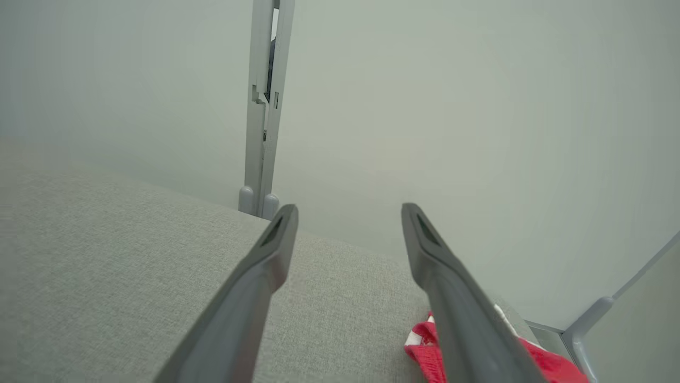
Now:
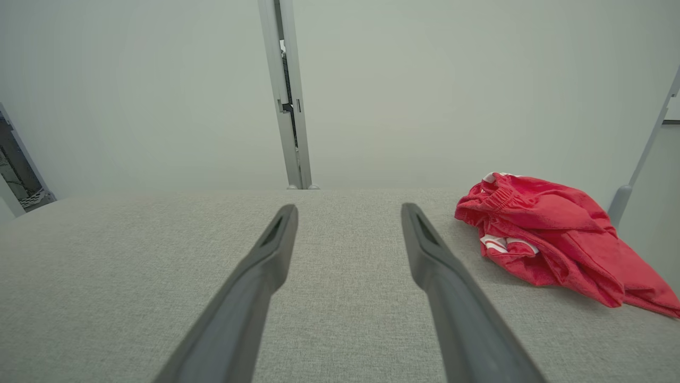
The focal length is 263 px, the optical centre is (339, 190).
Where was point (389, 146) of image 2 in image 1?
[368, 180]
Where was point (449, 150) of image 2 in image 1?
[434, 206]
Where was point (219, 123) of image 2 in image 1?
[177, 92]
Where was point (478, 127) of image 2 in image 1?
[475, 191]
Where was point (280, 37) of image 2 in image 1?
[273, 16]
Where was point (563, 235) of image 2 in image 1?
out of view
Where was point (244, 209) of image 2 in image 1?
[131, 237]
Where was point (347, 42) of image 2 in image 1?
[353, 45]
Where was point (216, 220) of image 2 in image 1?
[79, 246]
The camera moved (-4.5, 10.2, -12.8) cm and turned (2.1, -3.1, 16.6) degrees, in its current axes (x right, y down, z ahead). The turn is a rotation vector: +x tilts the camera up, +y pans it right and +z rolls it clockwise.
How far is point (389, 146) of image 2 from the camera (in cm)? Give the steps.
In image 1: (368, 180)
Lens distortion: small
Corrected for the turn = (368, 180) rotated by (-2.1, 3.1, -16.6) degrees = (380, 180)
Disparity in y = 180 - 146 = 34 px
Pixels from centre = 180 - 190 = -10 px
Depth = (focal length * move down - pixels from centre * move ahead) / disparity = (263 * 10.2 - (-10) * (-12.8)) / 34 = (2682.6 - 128) / 34 = 2554.6 / 34 = 75.1 cm
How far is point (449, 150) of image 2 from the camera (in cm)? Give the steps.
In image 1: (434, 206)
Lens distortion: small
Corrected for the turn = (434, 206) rotated by (-2.1, 3.1, -16.6) degrees = (452, 185)
Disparity in y = 185 - 150 = 35 px
Pixels from centre = 185 - 190 = -5 px
Depth = (focal length * move down - pixels from centre * move ahead) / disparity = (263 * 10.2 - (-5) * (-12.8)) / 35 = (2682.6 - 64) / 35 = 2618.6 / 35 = 74.8 cm
